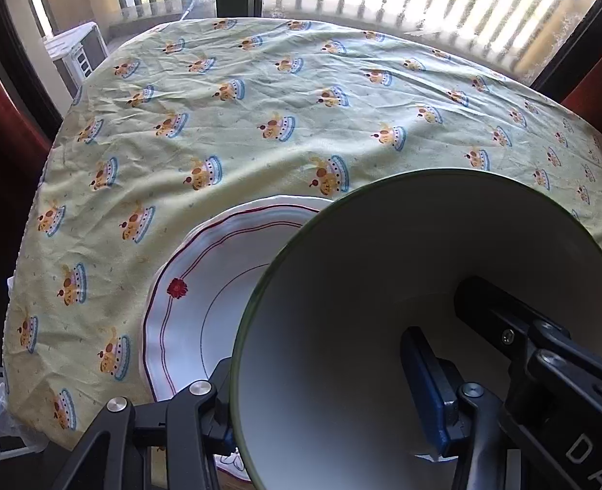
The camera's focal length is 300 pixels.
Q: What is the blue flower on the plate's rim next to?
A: The flower on the plate's rim is red, not blue, and it is next to thin red lines.
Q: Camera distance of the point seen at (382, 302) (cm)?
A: 11.1 centimeters.
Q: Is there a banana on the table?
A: No, there is no banana in view.
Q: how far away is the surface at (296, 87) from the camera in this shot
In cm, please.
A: 31.2 centimeters.
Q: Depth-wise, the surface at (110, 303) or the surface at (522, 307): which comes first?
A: The surface at (522, 307).
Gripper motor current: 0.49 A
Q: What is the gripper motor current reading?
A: 0.49 A
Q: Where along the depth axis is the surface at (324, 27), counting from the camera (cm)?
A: 37.3 centimeters.
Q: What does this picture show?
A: A black gripper is at a large pale bowl with a green rim, above a white plate with red trim on a table covered by a patterned cloth.
